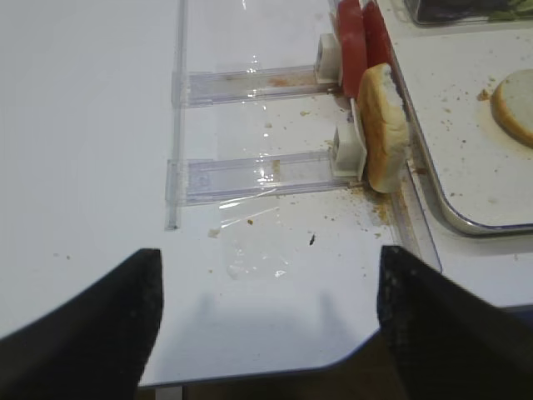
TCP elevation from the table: 15.7 cm
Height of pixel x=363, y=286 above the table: 0.0 cm
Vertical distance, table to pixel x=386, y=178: 4.2 cm
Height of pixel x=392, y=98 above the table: 8.3 cm
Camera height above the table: 27.4 cm
